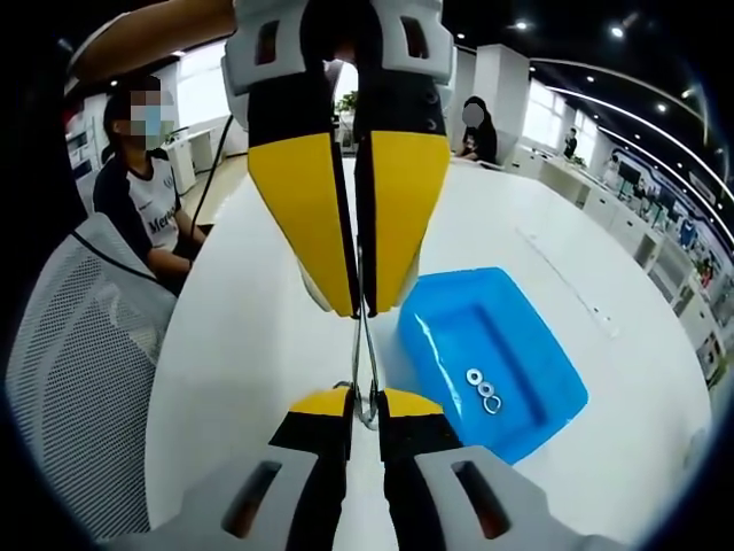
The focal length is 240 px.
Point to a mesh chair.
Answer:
[79,379]

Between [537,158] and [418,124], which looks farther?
[537,158]

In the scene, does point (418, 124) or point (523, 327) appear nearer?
point (418, 124)

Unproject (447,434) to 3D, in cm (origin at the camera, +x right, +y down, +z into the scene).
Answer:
(2.6, 5.1, 6.7)

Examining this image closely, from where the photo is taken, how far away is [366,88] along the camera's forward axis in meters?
0.05

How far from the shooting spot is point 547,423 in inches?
5.64

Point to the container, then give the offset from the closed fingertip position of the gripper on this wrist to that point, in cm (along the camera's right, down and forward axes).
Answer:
[523, 332], offset (14.4, -1.2, 7.2)

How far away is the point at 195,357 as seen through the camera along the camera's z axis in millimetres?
182

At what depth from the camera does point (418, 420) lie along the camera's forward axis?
7.6 centimetres

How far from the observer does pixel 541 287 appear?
0.970ft

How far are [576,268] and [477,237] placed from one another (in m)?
0.23

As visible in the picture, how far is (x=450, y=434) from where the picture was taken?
6.7 cm

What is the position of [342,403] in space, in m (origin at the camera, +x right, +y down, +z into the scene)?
(-0.011, 0.049, 0.088)

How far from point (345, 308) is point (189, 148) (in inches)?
151.95

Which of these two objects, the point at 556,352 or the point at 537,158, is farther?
the point at 537,158

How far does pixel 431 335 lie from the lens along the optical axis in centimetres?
22.5

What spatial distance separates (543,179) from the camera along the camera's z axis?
2183 millimetres

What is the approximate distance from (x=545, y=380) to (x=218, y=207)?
2.67 meters

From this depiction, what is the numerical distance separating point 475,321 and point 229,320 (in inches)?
10.17
